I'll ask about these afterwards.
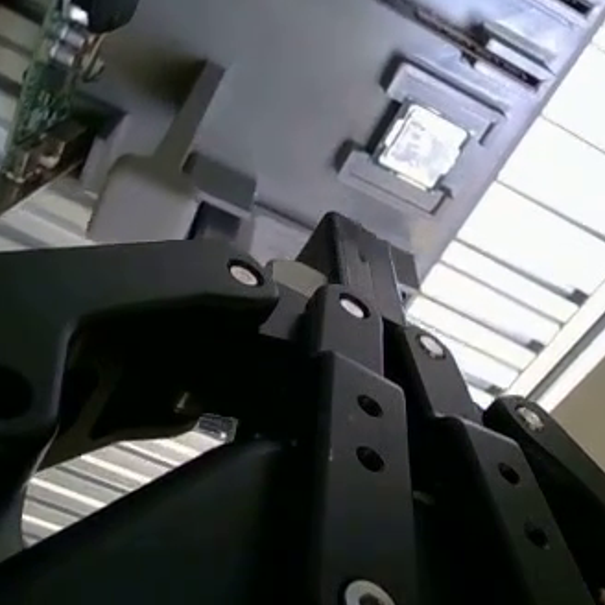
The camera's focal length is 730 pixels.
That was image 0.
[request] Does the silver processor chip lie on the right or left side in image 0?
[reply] right
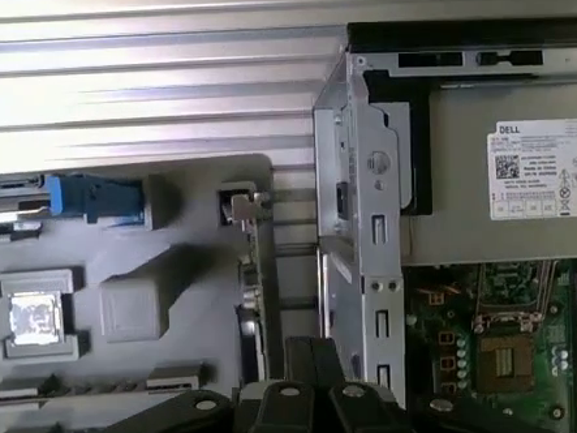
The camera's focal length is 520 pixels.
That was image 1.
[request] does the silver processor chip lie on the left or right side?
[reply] left
